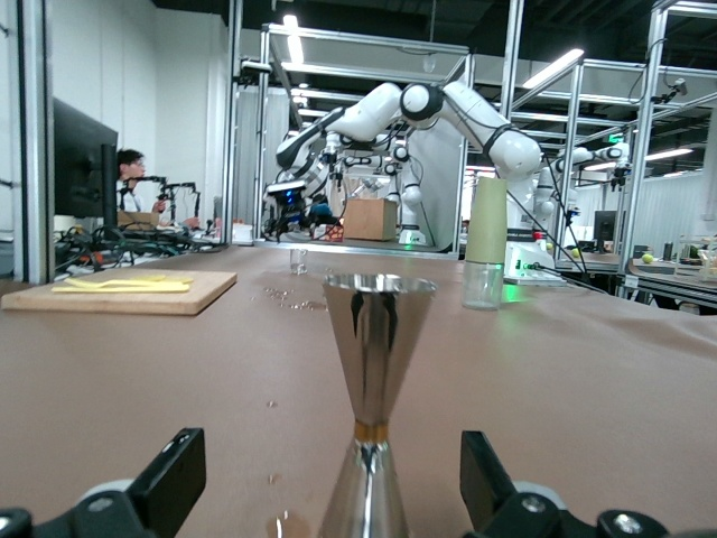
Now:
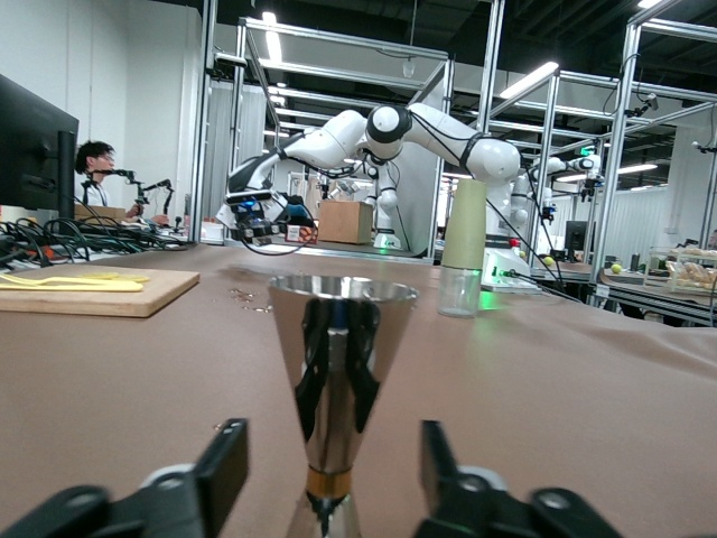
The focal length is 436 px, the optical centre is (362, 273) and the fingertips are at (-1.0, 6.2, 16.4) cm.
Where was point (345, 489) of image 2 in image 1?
[384, 438]
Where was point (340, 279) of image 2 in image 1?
[375, 276]
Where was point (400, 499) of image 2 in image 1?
[429, 460]
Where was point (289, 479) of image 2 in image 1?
[333, 444]
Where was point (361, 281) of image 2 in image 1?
[391, 278]
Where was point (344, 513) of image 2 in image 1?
[383, 458]
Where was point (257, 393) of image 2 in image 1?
[300, 378]
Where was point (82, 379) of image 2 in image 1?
[150, 368]
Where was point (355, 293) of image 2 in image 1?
[388, 287]
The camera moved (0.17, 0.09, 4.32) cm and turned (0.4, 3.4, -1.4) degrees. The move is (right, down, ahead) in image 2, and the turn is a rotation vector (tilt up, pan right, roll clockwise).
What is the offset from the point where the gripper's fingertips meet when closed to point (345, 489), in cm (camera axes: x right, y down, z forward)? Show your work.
Same point in image 1: (384, 438)
Lens distortion: small
Corrected for the turn = (384, 438) rotated by (-0.4, -3.4, 1.4) degrees = (354, 442)
Parallax in y = 442 - 489 = -47 px
Pixels from centre = 442 - 273 = 169 px
Depth = (focal length · move down - pixels from centre · move ahead) / parallax = (436 · 0.09 - 169 · 4.32) / (-47) = (39.24 - 730.08) / (-47) = -690.84 / (-47) = 14.7 cm
Right of the camera = (x - centre x) · depth / focal length = (345 - 362) · 14.7 / 436 = -0.6 cm
Down from the camera = (y - centre y) · depth / focal length = (489 - 273) · 14.7 / 436 = 7.3 cm
From the fingertips = (right, down, depth) - fingertips = (-0.6, 7.3, 14.7) - (-1.0, 6.2, 16.4) = (0.4, 1.1, -1.7) cm
Is that point where the fingertips would close? yes
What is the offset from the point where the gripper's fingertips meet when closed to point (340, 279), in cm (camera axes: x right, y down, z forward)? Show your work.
Same point in image 1: (375, 276)
Lens distortion: small
Corrected for the turn = (375, 276) rotated by (-0.4, -3.4, 1.4) degrees = (349, 279)
Parallax in x = 349 - 340 = 9 px, too small to triangulate
Estimated depth ≈ 15.6 cm
Right of the camera = (x - centre x) · depth / focal length = (340 - 362) · 15.6 / 436 = -0.8 cm
Down from the camera = (y - centre y) · depth / focal length = (279 - 273) · 15.6 / 436 = 0.2 cm
From the fingertips = (right, down, depth) - fingertips = (-0.8, 0.2, 15.6) - (-1.0, 6.2, 16.4) = (0.2, -6.0, -0.8) cm
Is that point where the fingertips would close? no
